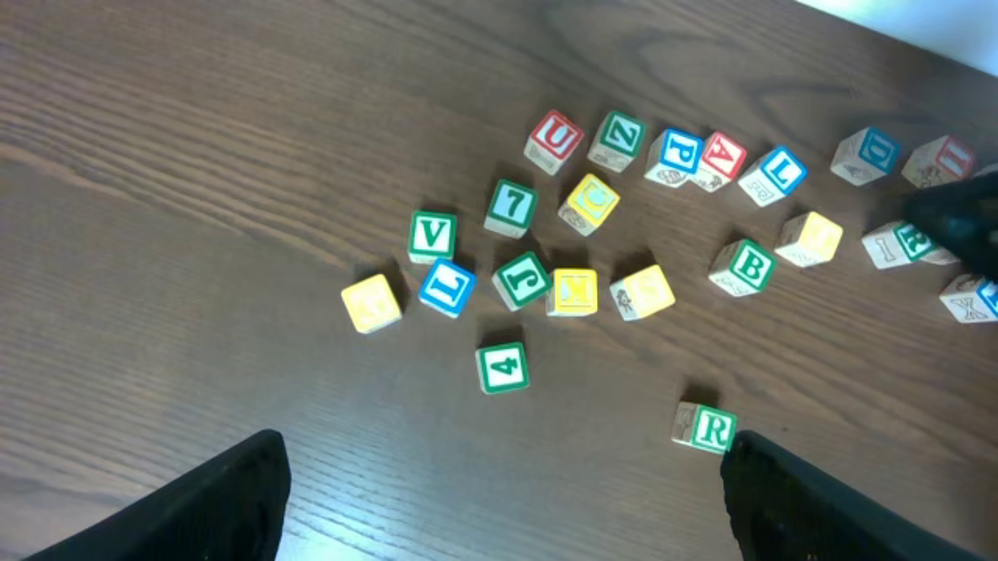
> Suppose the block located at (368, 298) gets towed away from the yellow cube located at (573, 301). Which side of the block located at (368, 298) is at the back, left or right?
right
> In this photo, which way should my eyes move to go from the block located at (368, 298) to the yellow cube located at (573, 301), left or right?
right
